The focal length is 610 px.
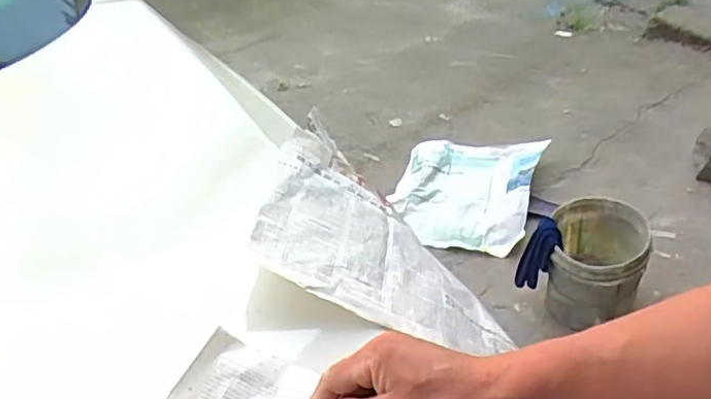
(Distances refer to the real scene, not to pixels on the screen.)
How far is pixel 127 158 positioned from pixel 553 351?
0.858 metres

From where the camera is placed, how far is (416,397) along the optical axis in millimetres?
383

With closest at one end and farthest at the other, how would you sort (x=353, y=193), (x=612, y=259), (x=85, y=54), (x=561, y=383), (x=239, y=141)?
1. (x=561, y=383)
2. (x=353, y=193)
3. (x=239, y=141)
4. (x=85, y=54)
5. (x=612, y=259)

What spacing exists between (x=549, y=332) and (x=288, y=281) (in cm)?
127.1

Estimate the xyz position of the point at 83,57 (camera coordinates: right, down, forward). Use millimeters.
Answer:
(-415, -218, 976)

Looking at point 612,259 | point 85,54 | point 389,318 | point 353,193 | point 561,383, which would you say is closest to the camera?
point 561,383

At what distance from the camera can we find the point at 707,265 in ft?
5.753

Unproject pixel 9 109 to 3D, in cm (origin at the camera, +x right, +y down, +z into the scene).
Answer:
(-56.6, -14.7, 105.9)

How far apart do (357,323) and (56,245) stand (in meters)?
0.776

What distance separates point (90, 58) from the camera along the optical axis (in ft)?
3.187

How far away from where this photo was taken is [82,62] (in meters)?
0.987

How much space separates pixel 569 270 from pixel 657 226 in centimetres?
68.2

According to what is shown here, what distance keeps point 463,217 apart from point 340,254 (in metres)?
1.432

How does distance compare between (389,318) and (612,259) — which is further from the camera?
(612,259)

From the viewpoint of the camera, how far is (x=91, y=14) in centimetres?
90.6

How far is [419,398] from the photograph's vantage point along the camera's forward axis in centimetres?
38.3

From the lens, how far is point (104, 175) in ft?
3.613

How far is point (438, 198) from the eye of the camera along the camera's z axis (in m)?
2.030

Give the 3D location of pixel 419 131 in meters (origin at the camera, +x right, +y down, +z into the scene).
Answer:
(0.252, -0.266, 2.393)

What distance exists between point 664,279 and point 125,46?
4.968 ft

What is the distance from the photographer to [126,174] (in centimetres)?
104.5

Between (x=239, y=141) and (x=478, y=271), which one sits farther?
(x=478, y=271)

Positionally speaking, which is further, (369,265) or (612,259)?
(612,259)
